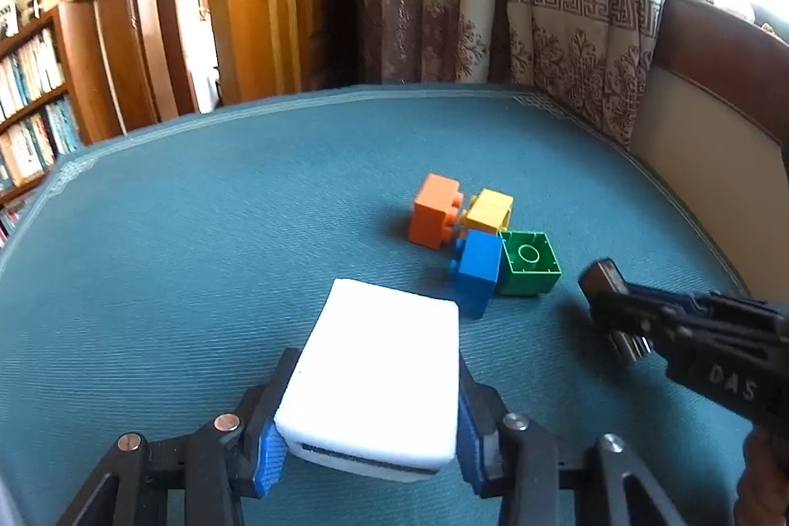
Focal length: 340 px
Operator: If the white sponge block at pixel column 368, row 403 and the orange brick at pixel column 439, row 198 were lined up directly in front of the lens without changing how far each is from it, which would be at least partly hidden, the orange brick at pixel column 439, row 198 or the white sponge block at pixel column 368, row 403?
Robot: the orange brick
Operator: With only the camera's flash lighting them and equally reflective surfaces, which should I tell someone will look dimmer, the orange brick at pixel column 439, row 198 or the white sponge block at pixel column 368, row 403?
Robot: the orange brick
